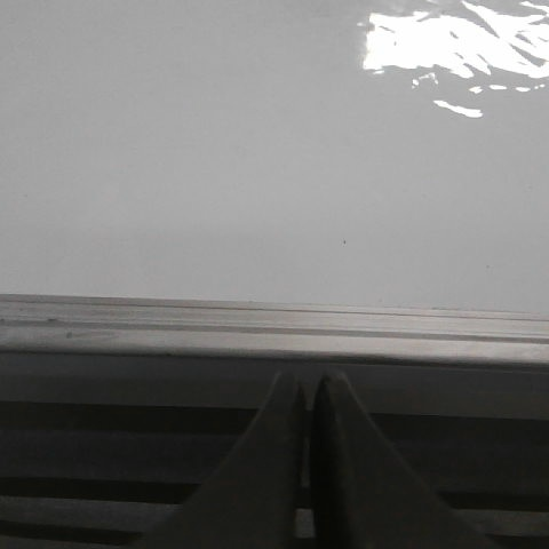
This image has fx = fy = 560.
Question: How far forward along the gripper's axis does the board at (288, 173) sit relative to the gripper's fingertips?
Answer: 107 millimetres ahead.

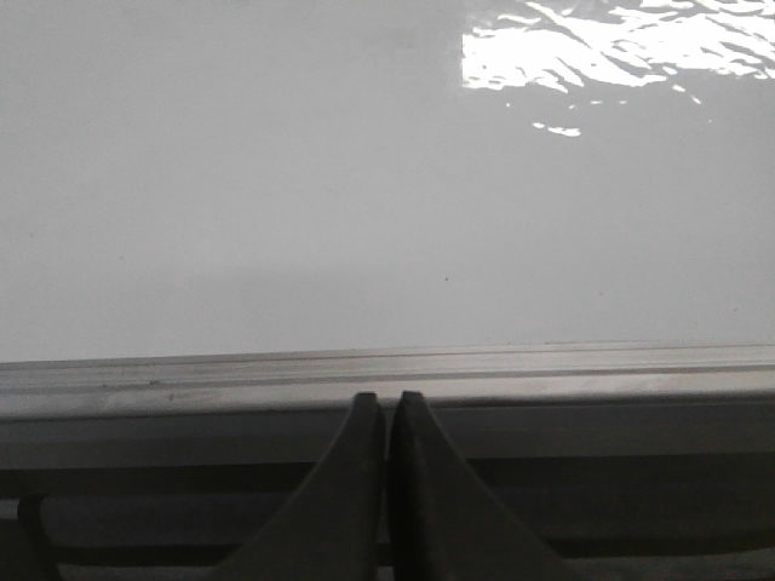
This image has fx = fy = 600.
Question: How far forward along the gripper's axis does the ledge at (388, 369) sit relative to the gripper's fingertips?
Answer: 81 millimetres ahead.

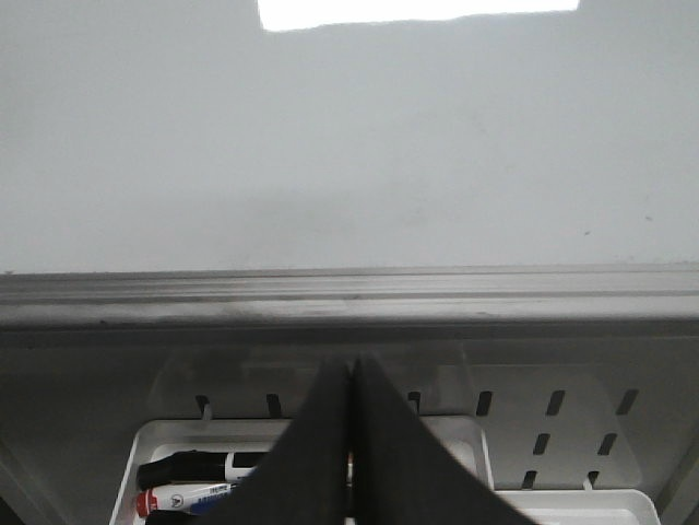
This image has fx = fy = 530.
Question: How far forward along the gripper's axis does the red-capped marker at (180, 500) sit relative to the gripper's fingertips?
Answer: 126 millimetres ahead.

